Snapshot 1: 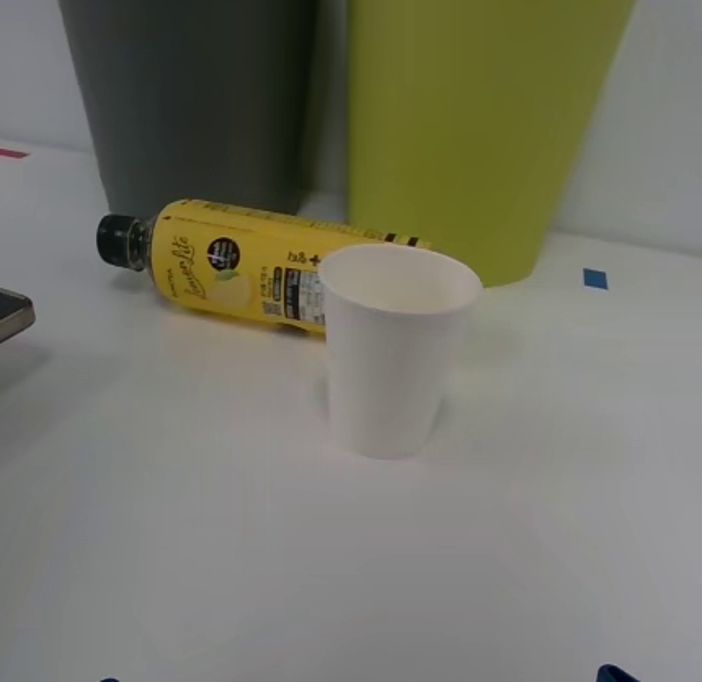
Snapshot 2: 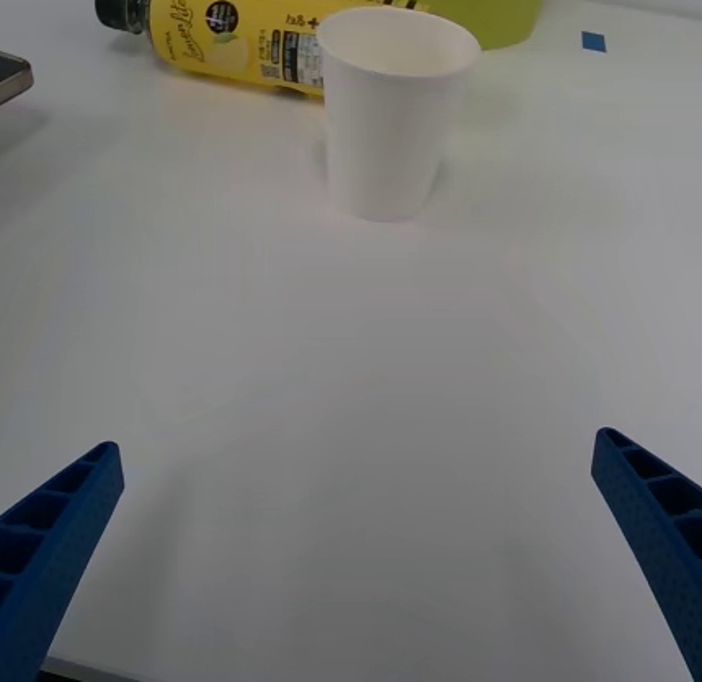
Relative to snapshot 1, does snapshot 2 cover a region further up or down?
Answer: down
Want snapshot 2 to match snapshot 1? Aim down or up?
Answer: up
